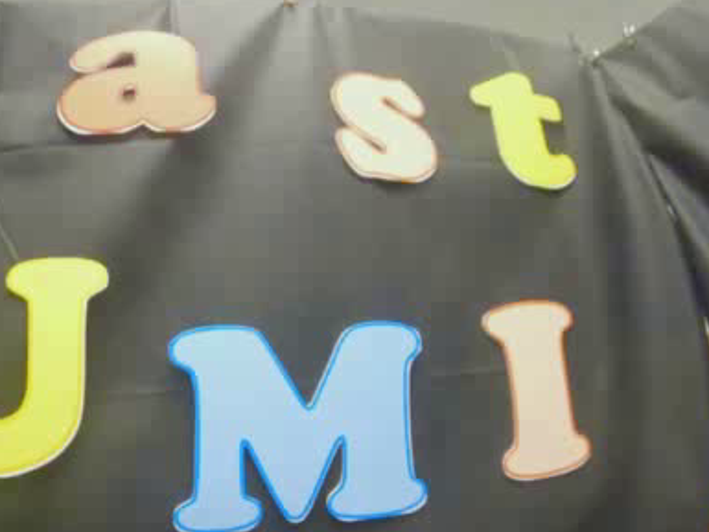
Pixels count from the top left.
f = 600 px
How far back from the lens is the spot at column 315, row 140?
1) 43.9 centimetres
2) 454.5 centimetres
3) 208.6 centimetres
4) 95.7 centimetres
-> 4
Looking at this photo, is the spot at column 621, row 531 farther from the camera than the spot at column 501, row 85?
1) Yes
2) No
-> 2
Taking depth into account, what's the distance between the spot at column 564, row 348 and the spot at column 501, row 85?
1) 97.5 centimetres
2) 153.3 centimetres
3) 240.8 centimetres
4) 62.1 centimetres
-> 4
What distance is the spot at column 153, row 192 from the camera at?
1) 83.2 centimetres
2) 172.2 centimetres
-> 1
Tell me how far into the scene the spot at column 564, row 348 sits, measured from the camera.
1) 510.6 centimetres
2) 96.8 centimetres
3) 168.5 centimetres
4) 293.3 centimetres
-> 2
